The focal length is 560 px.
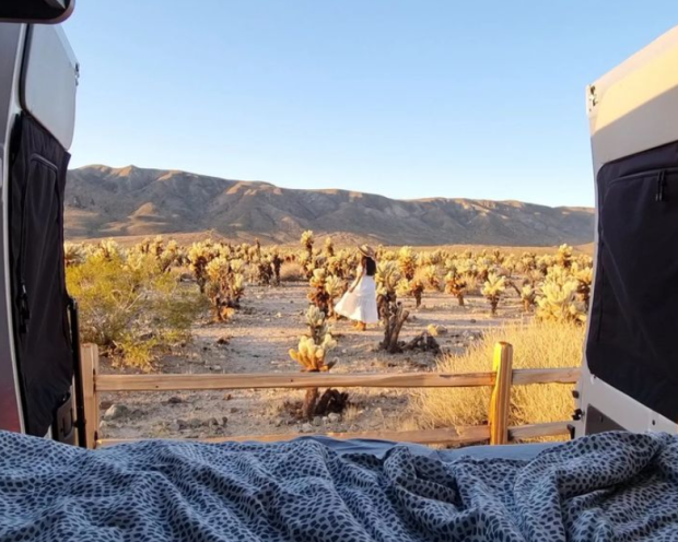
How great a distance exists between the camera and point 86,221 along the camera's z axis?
54.7 meters

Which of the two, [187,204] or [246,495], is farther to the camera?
[187,204]

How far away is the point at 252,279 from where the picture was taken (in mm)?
21984

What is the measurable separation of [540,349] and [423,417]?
184 centimetres

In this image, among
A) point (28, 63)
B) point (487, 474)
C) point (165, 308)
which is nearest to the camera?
point (487, 474)

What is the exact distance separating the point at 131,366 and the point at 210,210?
199 ft

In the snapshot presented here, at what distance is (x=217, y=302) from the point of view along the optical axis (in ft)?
44.4

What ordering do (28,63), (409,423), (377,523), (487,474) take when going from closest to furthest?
(377,523), (487,474), (28,63), (409,423)

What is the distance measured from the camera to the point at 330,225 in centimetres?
6831

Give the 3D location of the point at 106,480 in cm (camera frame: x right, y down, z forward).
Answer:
(-67, 60, 160)

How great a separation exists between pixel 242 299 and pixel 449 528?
15621 millimetres

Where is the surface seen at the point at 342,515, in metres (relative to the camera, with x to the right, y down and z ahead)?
(0.01, 0.59, 1.35)

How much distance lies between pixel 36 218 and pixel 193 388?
2139 millimetres

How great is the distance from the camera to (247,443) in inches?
90.0

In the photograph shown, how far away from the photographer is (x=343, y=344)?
11.1m

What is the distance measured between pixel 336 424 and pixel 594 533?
5.71 meters

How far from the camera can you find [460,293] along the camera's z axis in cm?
1738

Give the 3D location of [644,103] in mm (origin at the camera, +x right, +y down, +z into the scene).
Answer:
(1394, -765, 2535)

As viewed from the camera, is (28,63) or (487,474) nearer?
(487,474)

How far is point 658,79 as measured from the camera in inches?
94.4

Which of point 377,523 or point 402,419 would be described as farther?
point 402,419

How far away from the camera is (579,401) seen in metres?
3.44

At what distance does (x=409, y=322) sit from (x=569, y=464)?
1210cm
